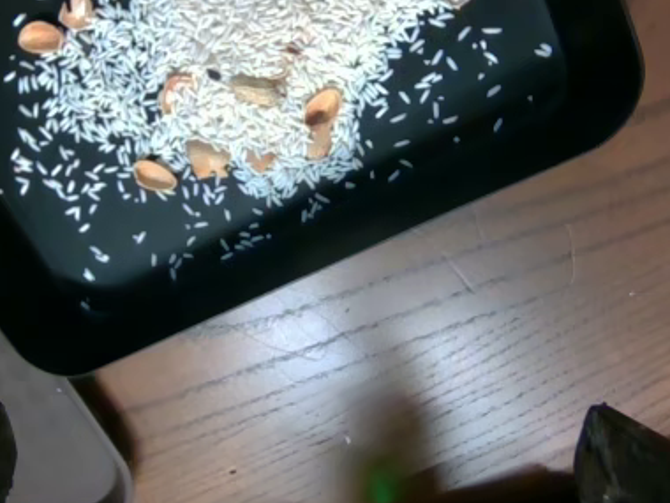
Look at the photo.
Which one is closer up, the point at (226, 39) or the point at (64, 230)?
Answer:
the point at (226, 39)
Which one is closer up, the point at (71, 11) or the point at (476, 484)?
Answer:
the point at (71, 11)
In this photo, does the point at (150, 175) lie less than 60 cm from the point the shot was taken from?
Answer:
yes
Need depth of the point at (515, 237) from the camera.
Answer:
26.4 cm
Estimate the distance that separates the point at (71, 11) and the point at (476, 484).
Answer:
30.6 cm
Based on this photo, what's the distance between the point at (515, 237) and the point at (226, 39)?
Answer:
15.2 cm
